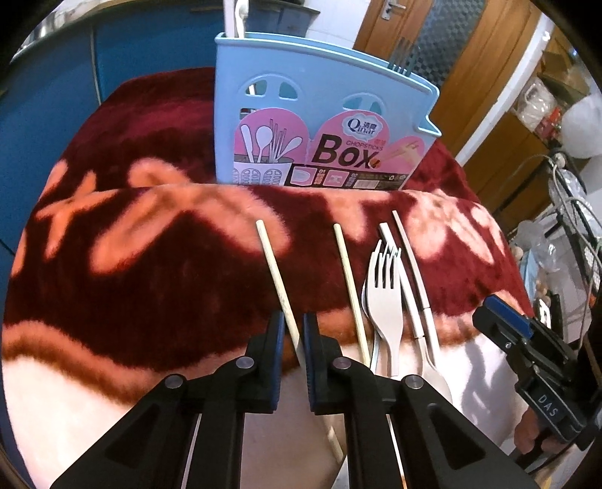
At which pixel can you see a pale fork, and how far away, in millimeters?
(383,296), 138 millimeters

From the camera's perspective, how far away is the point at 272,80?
10.3cm

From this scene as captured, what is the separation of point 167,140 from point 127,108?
0.126m

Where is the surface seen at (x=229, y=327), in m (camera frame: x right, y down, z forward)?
(-0.035, 0.036, 0.115)

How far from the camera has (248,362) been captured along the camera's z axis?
7.9cm

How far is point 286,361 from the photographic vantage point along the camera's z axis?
11.4 centimetres

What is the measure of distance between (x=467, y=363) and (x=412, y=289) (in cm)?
8.2

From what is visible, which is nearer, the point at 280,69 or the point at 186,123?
the point at 280,69

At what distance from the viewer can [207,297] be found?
0.393 feet

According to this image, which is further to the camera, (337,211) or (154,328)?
(337,211)

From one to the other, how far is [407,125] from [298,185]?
0.329ft

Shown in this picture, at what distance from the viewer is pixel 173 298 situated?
0.115 m

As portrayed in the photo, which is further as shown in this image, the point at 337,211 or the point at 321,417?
the point at 337,211

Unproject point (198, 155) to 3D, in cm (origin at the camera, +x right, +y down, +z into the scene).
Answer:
(-9.1, -9.5, 18.8)

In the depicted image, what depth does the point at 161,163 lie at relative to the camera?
6.95 inches

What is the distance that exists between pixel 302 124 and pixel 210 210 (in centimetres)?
8.3

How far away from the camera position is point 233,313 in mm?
119

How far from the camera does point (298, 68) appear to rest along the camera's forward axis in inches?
3.82
